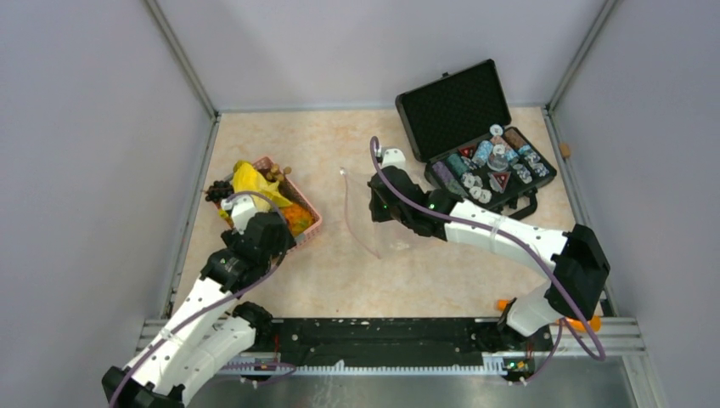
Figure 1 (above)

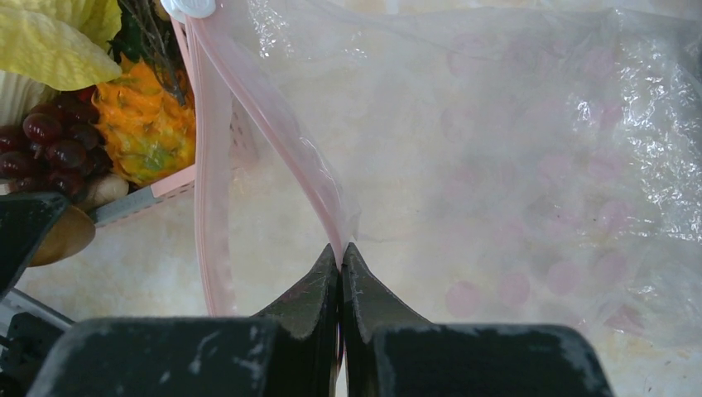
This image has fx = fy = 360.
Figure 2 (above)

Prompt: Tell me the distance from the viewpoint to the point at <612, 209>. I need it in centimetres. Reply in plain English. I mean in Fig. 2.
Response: The distance between the camera and the point at <612, 209> comes out to 27 centimetres.

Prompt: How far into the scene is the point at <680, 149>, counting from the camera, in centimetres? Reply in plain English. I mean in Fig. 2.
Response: The distance between the camera and the point at <680, 149> comes out to 26 centimetres.

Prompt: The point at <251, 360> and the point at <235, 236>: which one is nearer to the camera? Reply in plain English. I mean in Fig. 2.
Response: Depth-wise, of the point at <251, 360> and the point at <235, 236>, the nearer is the point at <251, 360>.

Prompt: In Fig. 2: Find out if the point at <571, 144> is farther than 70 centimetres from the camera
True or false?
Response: False.

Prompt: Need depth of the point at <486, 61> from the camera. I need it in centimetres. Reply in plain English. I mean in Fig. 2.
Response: The camera sees the point at <486, 61> at a depth of 29 centimetres.

